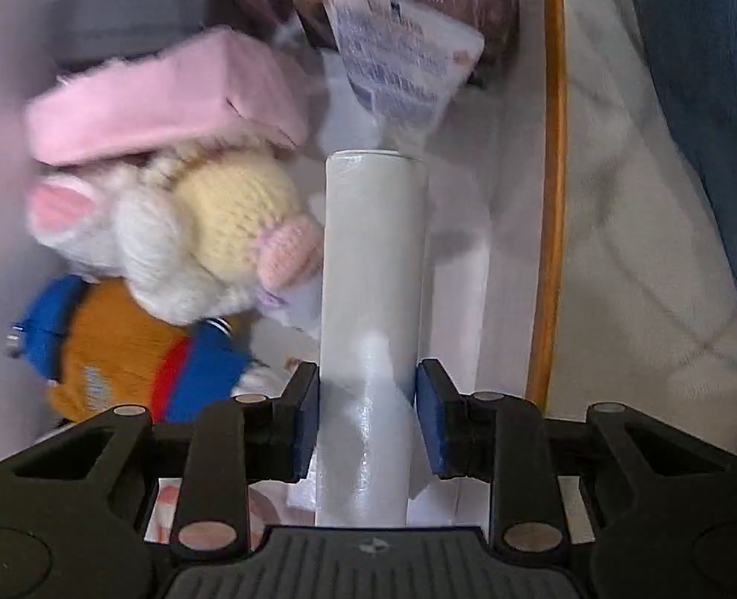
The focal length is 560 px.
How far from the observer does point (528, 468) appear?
7.9cm

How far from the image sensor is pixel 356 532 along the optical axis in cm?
6.6

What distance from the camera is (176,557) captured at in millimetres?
61

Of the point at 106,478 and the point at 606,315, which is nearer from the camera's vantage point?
the point at 106,478

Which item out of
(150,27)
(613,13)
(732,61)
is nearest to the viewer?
(150,27)

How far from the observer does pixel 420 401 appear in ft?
0.454

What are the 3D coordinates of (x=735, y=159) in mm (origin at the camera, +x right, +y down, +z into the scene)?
(198, -71, 252)

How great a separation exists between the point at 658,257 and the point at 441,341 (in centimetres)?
14.3

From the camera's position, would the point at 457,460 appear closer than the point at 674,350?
Yes

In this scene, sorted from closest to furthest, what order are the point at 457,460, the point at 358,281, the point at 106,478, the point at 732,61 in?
the point at 106,478
the point at 457,460
the point at 358,281
the point at 732,61

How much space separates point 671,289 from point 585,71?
0.133 metres

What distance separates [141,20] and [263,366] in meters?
0.150

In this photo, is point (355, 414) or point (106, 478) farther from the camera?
point (355, 414)

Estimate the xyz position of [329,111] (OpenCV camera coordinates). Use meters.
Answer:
(-0.017, -0.082, 0.239)

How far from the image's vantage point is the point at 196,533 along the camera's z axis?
0.064m

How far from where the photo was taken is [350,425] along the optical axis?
14.1 cm

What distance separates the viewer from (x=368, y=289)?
0.455ft

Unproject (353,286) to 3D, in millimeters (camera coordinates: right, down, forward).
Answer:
(-4, -3, 139)

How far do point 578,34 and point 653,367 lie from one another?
19.1 centimetres

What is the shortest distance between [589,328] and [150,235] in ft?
0.720

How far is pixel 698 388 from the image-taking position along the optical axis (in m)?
0.292

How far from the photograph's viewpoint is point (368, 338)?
0.139 meters

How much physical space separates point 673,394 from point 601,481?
0.247m
